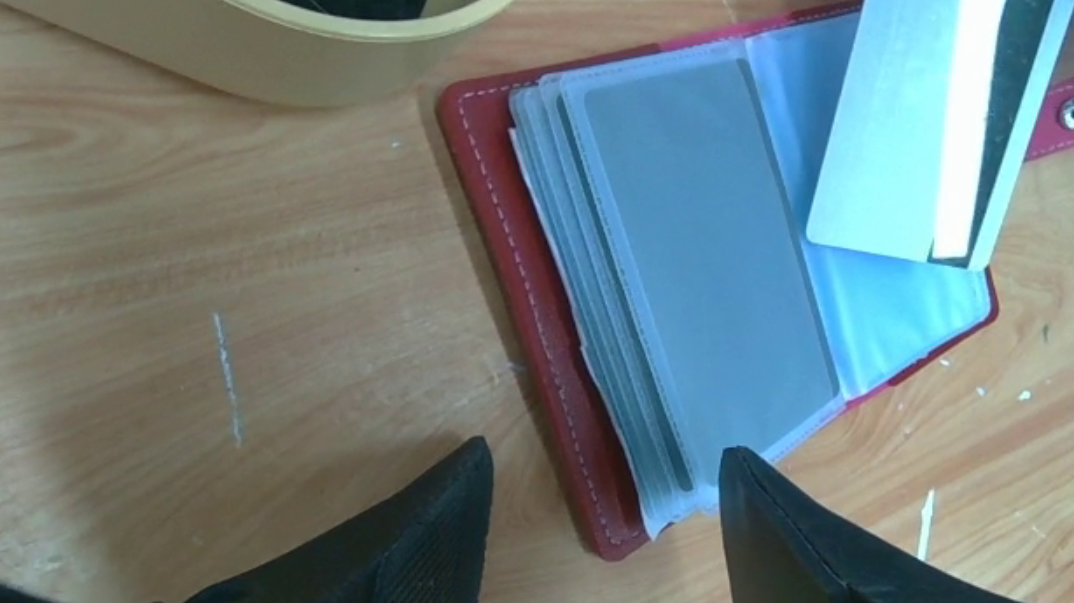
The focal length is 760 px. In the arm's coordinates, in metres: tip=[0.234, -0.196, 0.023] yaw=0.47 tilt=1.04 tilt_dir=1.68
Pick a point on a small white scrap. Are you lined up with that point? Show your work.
Small white scrap: pixel (926, 512)
Spot straight below the gripper: (577, 458)
Offset right in the image ≈ 0.126 m
Offset up in the image ≈ -0.019 m
Image right, in the arm's axes = (cos(yaw), sin(yaw)) = (cos(0.47), sin(0.47)) = (0.892, 0.453)
Image up, in the arm's axes = (-sin(yaw), cos(yaw)) = (-0.453, 0.892)
Move = offset right × image right + offset up × image up = 0.126 × (0.892, 0.453) + (-0.019) × (-0.453, 0.892) = (0.121, 0.040) m
Goal = tip + move = (0.234, -0.196) + (0.121, 0.040) = (0.355, -0.156) m
Length of the move = √(0.121² + 0.040²) = 0.127 m
Lined up (within 0.02 m)? 0.127 ≥ 0.02, so no
